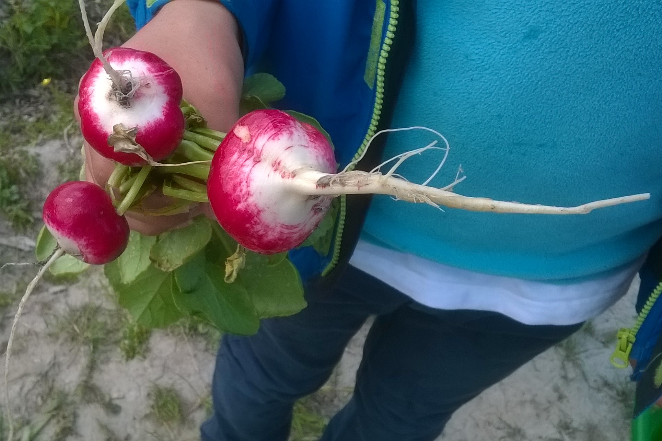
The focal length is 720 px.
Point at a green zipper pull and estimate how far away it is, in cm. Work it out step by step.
Pixel: (623, 348)
Opposite edges: (618, 368), (627, 328)
Size in pixels = √((627 - 618)² + (368 - 328)²) = 41 px
Actual size ≈ 3.0 cm
Depth = focal length × actual size / size in pixels = 720 × 3.0 / 41 = 52.7 cm
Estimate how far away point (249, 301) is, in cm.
48.3
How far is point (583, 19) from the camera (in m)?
0.383
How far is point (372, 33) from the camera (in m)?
0.410
